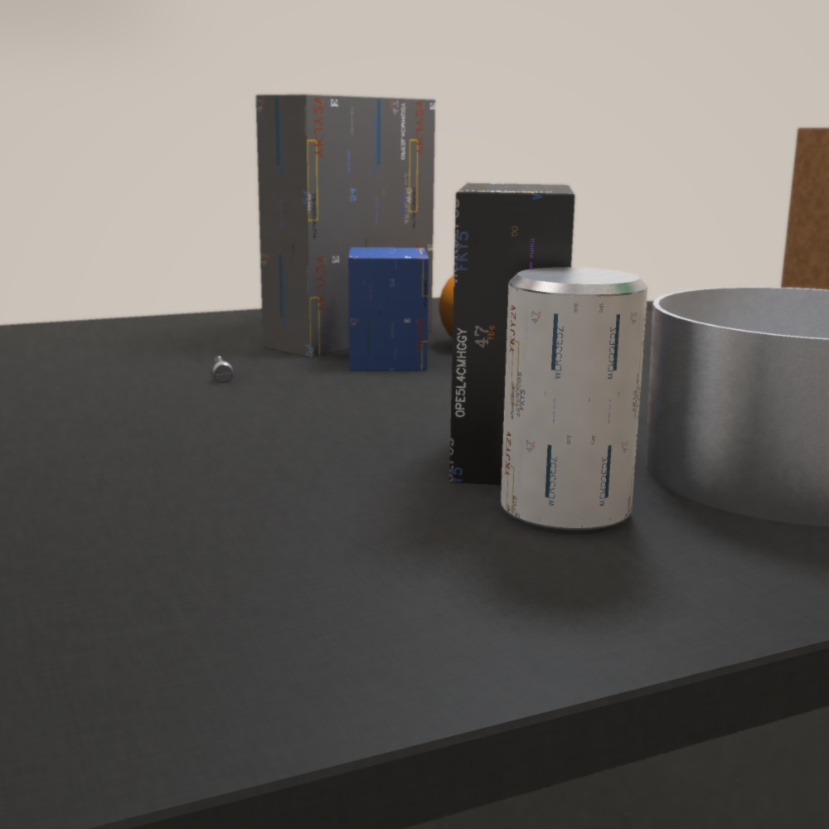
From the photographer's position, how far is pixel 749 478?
0.527 meters

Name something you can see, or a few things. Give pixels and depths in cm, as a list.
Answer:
- box (336, 205): 86.7 cm
- bolt (222, 370): 78.6 cm

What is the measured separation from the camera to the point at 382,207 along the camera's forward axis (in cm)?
91.2

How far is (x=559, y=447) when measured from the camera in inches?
19.29

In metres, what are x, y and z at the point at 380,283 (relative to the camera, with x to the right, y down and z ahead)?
(-0.027, -0.102, 0.815)

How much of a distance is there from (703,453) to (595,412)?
90mm

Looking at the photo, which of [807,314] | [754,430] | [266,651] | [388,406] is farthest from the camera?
[388,406]

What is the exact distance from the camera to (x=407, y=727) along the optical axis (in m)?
0.342

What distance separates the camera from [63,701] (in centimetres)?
35.5

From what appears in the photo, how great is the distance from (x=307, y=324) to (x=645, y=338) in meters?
0.322

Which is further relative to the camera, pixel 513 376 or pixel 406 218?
pixel 406 218

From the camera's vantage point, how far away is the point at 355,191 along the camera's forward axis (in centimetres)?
88.2

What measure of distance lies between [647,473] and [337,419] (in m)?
0.214

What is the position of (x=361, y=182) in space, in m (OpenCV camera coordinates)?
(-0.046, -0.197, 0.885)

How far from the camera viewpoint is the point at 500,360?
55.4 cm

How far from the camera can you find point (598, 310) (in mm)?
471

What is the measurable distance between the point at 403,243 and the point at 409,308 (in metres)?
0.141

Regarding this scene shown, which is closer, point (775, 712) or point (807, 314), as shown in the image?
point (775, 712)
